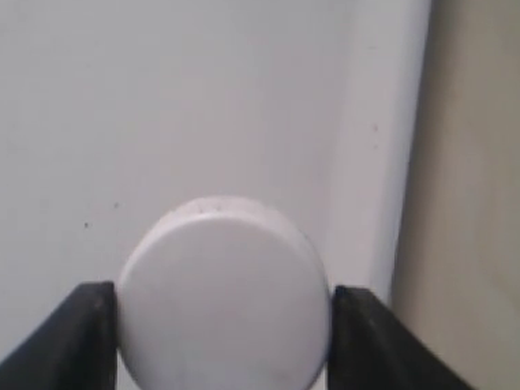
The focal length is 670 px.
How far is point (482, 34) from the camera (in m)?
0.176
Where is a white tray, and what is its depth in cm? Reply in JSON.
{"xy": [63, 49], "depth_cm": 20.5}
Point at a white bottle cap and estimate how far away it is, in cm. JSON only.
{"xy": [223, 299], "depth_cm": 10.8}
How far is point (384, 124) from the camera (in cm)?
18.0
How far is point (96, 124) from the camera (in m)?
0.202
